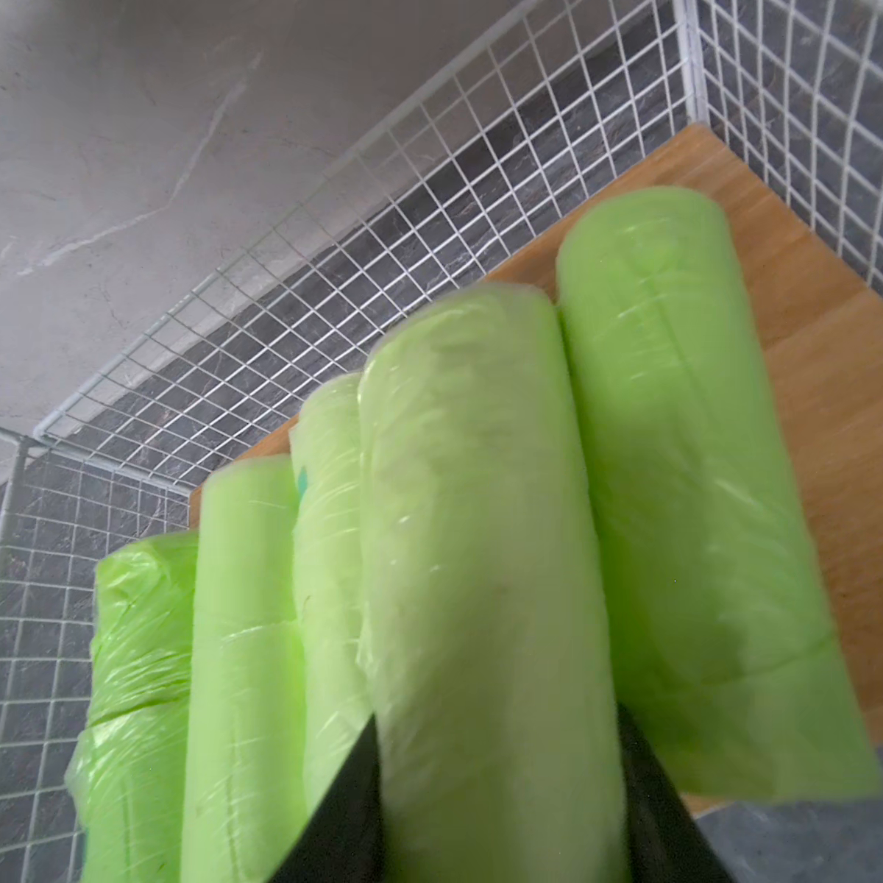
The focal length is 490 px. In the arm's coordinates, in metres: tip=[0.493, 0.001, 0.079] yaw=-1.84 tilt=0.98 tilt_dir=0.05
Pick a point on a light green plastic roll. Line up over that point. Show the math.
Light green plastic roll: at (488, 536)
Spot straight below the gripper: (513, 724)
Offset right in the image ~ 0.011 m (measured in the arm's xy plane; from this camera angle, the point appears left of the landing spot)
Offset up in the image ~ 0.025 m
Image right, in the arm's axes = (cos(yaw), sin(yaw)) = (cos(-1.84), sin(-1.84)) = (-0.266, -0.964)
Image up, in the arm's axes = (-sin(yaw), cos(yaw)) = (0.964, -0.266)
Move = offset right * image right + offset up * image up = 0.011 * (-0.266, -0.964) + 0.025 * (0.964, -0.266) = (0.021, -0.017) m
Target = tip + move = (0.493, 0.001) + (0.021, -0.017) = (0.514, -0.016) m
Length of the move = sqrt(0.021**2 + (-0.017)**2) = 0.027 m
Lined up to begin with (within 0.02 m)? 0.027 >= 0.02, so no
